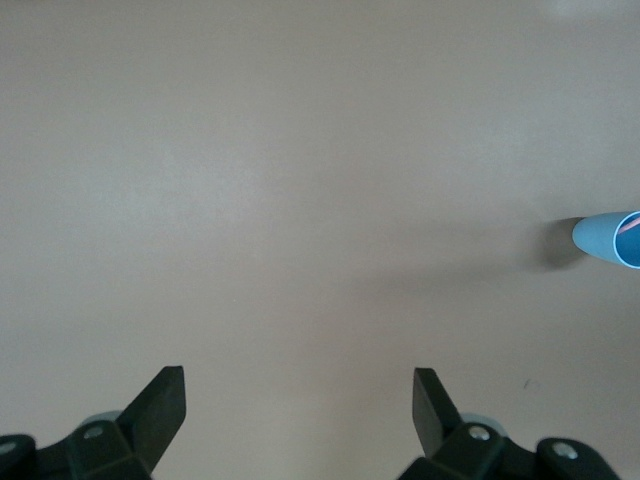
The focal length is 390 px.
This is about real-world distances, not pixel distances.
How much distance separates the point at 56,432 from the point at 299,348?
1.389ft

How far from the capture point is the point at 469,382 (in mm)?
634

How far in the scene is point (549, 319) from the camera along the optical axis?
2.053ft

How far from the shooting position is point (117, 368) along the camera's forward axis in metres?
0.621

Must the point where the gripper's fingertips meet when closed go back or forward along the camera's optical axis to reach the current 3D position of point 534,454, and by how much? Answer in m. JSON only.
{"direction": "back", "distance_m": 0.062}

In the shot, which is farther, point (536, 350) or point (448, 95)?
point (536, 350)

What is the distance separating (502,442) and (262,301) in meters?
0.533

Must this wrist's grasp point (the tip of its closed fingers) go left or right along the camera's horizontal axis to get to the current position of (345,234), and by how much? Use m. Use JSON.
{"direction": "right", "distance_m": 0.045}

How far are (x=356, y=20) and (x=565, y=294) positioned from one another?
1.774ft

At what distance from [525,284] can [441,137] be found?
0.890 ft

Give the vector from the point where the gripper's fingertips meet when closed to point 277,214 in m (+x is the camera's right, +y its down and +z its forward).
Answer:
(-0.060, -0.108, 0.437)

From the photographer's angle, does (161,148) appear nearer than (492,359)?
Yes

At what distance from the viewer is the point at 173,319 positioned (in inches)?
24.20

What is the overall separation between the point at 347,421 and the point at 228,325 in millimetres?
252

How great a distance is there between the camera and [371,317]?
0.620m

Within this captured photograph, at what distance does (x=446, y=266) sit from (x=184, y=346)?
0.437 metres

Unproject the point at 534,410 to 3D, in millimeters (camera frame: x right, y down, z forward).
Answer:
(352, 277, 640)

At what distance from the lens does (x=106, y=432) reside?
4.25 inches

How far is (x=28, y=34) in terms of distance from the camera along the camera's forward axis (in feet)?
1.868

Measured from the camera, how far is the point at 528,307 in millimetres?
623

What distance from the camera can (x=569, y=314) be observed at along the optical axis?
62.6 centimetres

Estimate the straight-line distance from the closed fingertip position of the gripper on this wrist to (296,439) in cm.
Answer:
54.2

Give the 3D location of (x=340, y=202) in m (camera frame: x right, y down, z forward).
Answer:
(0.027, -0.065, 0.601)

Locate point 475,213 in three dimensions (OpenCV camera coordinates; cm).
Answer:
(23.9, -4.8, 60.7)

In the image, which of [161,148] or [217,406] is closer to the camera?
[161,148]
